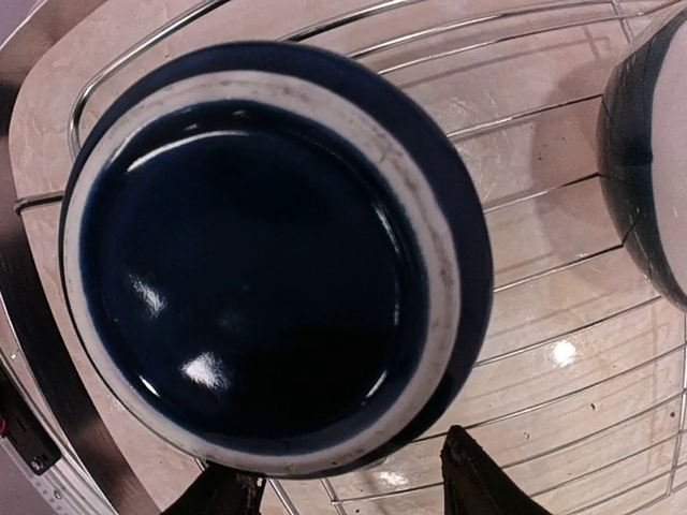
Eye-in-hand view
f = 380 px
range to the navy mug at (269, 258) (inches): 2
3D distance between point (505, 111) and the navy mug at (269, 258) (inches): 5
point (666, 274) depth from viewpoint (inches): 3
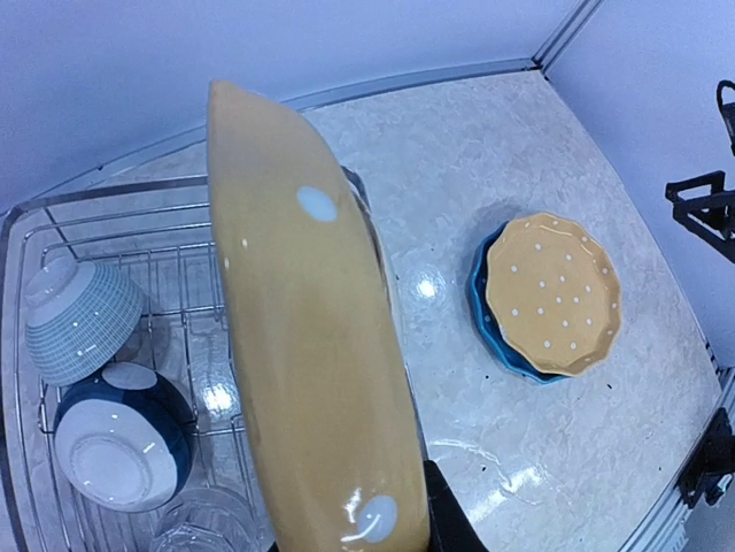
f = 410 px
range to the blue plate at (488, 328) (inches): 16
3D distance between point (76, 171) and the striped teal bowl at (80, 316) (inches): 10
the striped teal bowl at (80, 316) depth from viewpoint (inches): 9
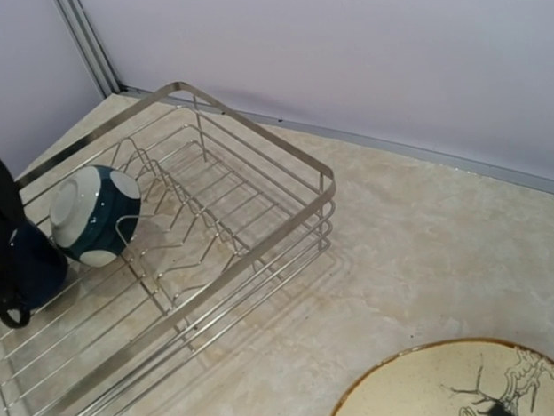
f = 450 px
range to the navy mug at (36, 265) (inches): 17
3D distance between the navy mug at (36, 265) and the rack at (258, 132) (inches): 11
the rack at (258, 132) depth from viewpoint (inches): 19
